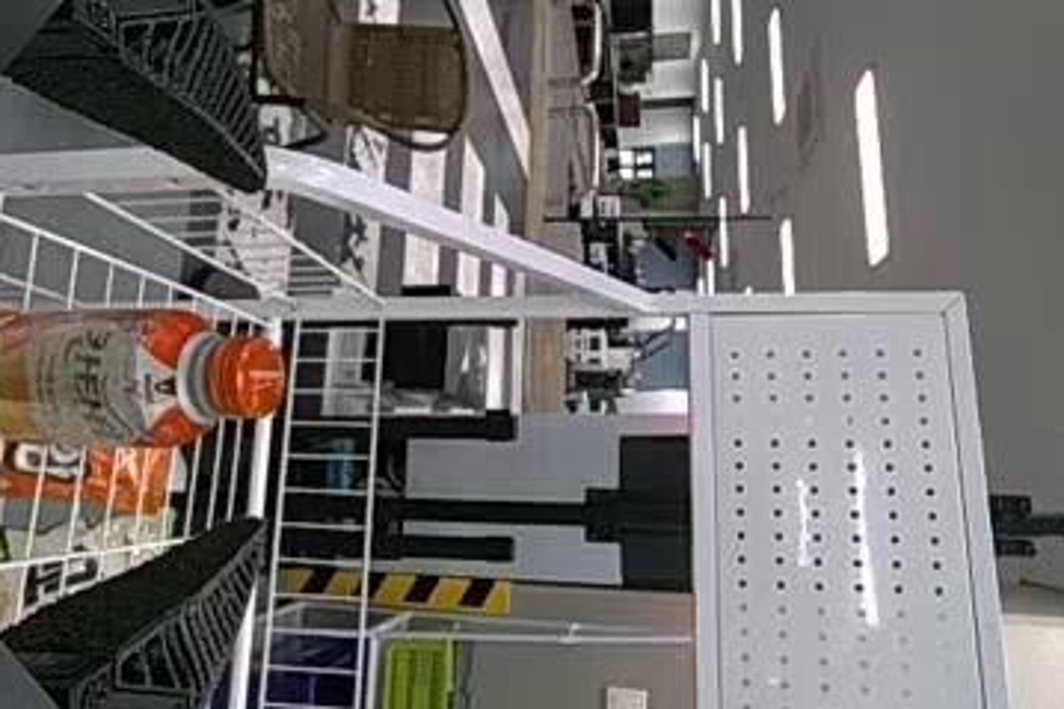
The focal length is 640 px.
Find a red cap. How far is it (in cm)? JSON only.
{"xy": [247, 372], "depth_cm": 28.7}
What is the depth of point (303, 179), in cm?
28.9
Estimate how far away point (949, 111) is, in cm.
318.2
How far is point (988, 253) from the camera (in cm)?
278.8
